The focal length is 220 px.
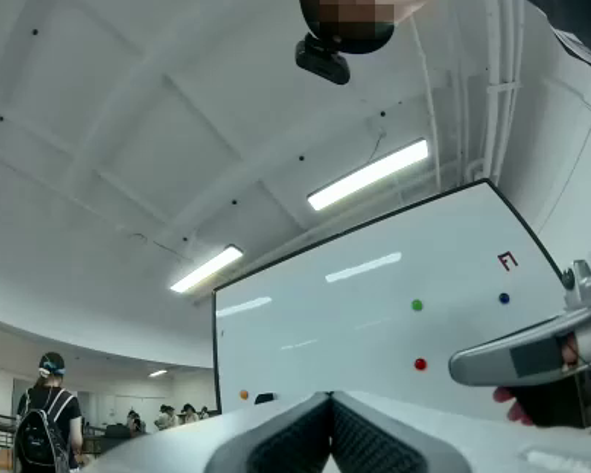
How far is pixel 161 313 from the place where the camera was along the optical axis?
3921 mm

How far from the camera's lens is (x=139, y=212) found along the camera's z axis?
320.2 centimetres

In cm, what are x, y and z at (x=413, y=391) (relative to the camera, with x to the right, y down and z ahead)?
(29.8, 38.8, 42.1)

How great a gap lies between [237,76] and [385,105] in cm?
176.3

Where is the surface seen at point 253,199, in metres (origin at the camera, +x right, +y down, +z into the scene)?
(-0.655, -0.583, 3.442)

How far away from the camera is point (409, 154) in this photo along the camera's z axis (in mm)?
1936

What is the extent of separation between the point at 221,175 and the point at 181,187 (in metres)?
0.618

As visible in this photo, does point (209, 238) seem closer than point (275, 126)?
No

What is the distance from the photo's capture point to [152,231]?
3.505 m

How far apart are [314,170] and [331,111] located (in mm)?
839

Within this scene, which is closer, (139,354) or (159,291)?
(139,354)

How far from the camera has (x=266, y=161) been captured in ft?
9.726

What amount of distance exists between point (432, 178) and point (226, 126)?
116.21 inches

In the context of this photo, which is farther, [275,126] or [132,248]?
[132,248]

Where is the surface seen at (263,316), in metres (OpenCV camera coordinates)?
(-0.121, 0.286, 0.761)

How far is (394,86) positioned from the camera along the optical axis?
7.601ft

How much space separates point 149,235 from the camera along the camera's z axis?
3557 millimetres

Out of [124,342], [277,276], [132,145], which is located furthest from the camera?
[124,342]

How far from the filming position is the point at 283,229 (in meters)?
3.965

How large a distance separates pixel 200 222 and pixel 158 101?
1905mm

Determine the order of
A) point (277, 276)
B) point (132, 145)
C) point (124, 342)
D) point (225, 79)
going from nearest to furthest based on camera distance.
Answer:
point (277, 276), point (225, 79), point (132, 145), point (124, 342)

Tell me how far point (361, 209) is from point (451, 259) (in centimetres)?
298.1

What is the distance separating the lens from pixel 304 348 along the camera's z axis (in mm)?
625
